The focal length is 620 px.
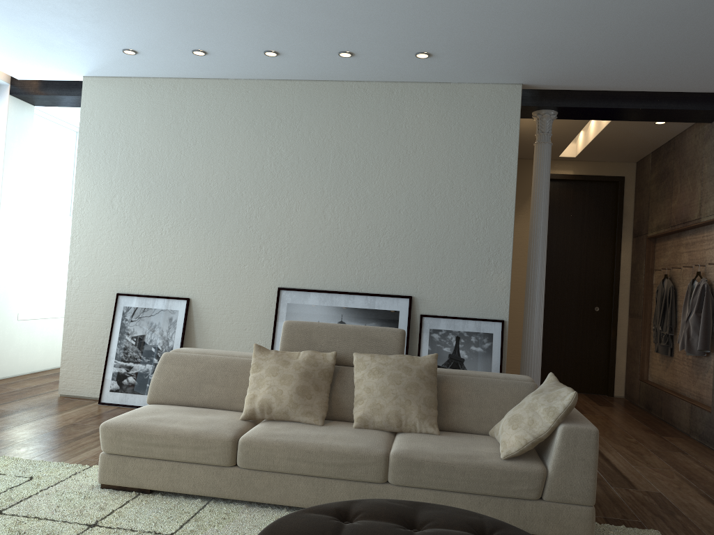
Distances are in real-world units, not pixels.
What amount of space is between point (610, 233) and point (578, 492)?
18.7 feet

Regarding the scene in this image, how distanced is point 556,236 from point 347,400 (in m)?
5.27

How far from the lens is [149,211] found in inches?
223

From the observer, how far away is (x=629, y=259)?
7.85 metres

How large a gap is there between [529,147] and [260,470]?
5.58 metres

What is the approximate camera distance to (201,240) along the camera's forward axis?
5.59m

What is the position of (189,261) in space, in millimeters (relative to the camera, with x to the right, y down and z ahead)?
(-1517, -54, 5595)

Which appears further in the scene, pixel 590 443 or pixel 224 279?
pixel 224 279

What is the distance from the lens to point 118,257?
569cm

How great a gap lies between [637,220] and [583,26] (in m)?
4.25

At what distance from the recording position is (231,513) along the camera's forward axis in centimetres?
308

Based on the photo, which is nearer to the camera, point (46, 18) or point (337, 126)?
point (46, 18)

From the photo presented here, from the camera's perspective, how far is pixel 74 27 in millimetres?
4648

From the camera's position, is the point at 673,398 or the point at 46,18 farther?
the point at 673,398

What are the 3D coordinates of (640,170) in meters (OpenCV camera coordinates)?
(3.53, -1.21, 7.70)

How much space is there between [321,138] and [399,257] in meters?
1.26

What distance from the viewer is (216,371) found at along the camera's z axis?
3853 millimetres

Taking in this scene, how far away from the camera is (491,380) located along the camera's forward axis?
145 inches

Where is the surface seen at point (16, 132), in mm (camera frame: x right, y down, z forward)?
(-3505, -1396, 6364)

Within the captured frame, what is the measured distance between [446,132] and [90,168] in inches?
130

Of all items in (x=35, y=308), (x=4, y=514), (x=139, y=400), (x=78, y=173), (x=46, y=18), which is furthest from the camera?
(x=35, y=308)

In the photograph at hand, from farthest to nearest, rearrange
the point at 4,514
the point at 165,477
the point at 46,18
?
the point at 46,18 → the point at 165,477 → the point at 4,514

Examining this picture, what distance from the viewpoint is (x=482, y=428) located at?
139 inches
